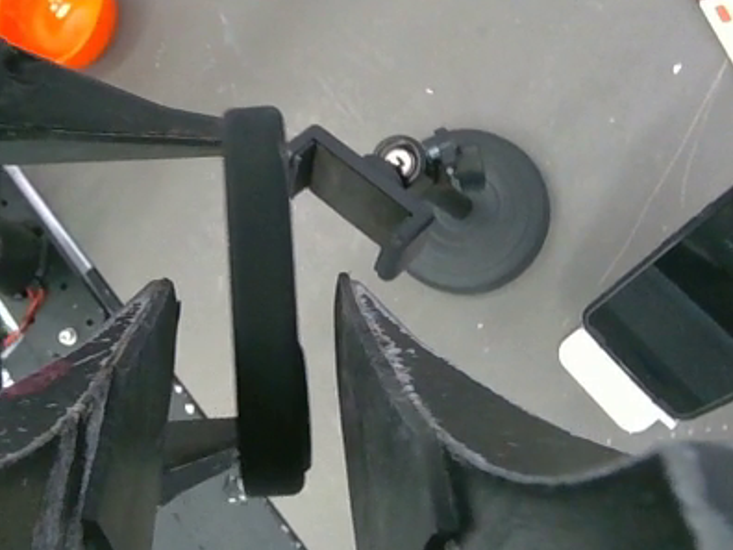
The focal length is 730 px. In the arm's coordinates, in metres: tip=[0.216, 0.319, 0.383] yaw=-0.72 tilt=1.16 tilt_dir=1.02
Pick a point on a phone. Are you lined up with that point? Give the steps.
Phone: pixel (265, 280)
Where the gripper would land if it went straight down: (255, 291)
Offset right in the image ≈ 0.009 m
Offset up in the image ≈ -0.001 m
Image right, in the arm's axes = (cos(yaw), sin(yaw)) = (cos(-0.72), sin(-0.72)) = (0.752, -0.659)
Image up, in the arm's axes = (-sin(yaw), cos(yaw)) = (0.659, 0.752)
Move = offset right × image right + offset up × image up = 0.009 × (0.752, -0.659) + (-0.001) × (0.659, 0.752) = (0.006, -0.007) m
Goal = tip + move = (0.216, 0.319) + (0.006, -0.007) = (0.222, 0.312) m
Distance to move = √(0.006² + (-0.007)²) = 0.009 m
Lined up (within 0.02 m)? 0.009 < 0.02, so yes
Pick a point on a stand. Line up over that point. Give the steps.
Stand: pixel (506, 228)
Where the gripper would land if it went straight down: (255, 291)
Offset right in the image ≈ 0.040 m
Offset up in the image ≈ 0.079 m
Image right, in the arm's axes = (cos(yaw), sin(yaw)) = (cos(-0.72), sin(-0.72)) = (0.752, -0.659)
Image up, in the arm's axes = (-sin(yaw), cos(yaw)) = (0.659, 0.752)
Move = offset right × image right + offset up × image up = 0.040 × (0.752, -0.659) + 0.079 × (0.659, 0.752) = (0.082, 0.033) m
Goal = tip + move = (0.216, 0.319) + (0.082, 0.033) = (0.298, 0.352) m
Distance to move = √(0.082² + 0.033²) = 0.088 m
Lined up before moving (within 0.02 m)? 0.088 ≥ 0.02, so no
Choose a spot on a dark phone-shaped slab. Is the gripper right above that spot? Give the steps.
Dark phone-shaped slab: pixel (719, 300)
Where the gripper would land if it went straight down: (255, 291)
Offset right in the image ≈ 0.134 m
Offset up in the image ≈ 0.017 m
Image right, in the arm's axes = (cos(yaw), sin(yaw)) = (cos(-0.72), sin(-0.72)) = (0.752, -0.659)
Image up, in the arm's axes = (-sin(yaw), cos(yaw)) = (0.659, 0.752)
Move = offset right × image right + offset up × image up = 0.134 × (0.752, -0.659) + 0.017 × (0.659, 0.752) = (0.112, -0.076) m
Goal = tip + move = (0.216, 0.319) + (0.112, -0.076) = (0.328, 0.243) m
Distance to move = √(0.112² + (-0.076)²) = 0.135 m
Lined up (within 0.02 m)? 0.135 ≥ 0.02, so no
